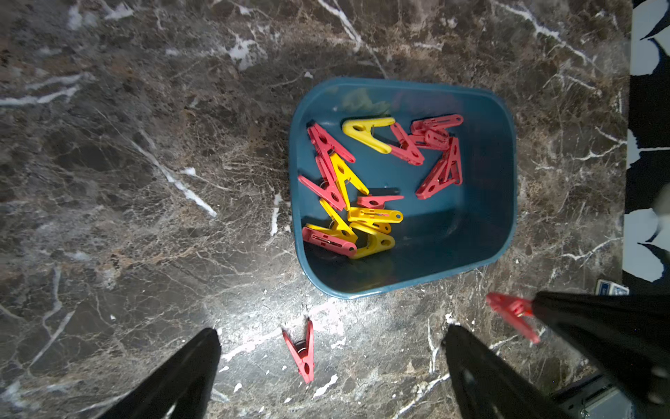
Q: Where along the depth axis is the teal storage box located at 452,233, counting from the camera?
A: 30.0 centimetres.
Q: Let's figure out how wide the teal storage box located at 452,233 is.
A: 16.5 centimetres.
